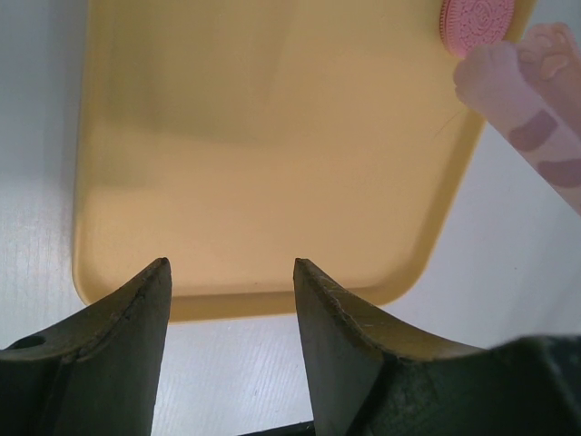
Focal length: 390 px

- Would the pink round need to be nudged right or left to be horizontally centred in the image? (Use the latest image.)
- Left
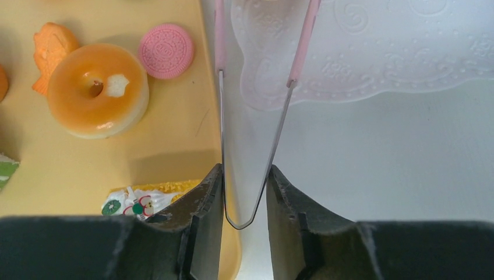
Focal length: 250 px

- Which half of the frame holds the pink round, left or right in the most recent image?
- Left
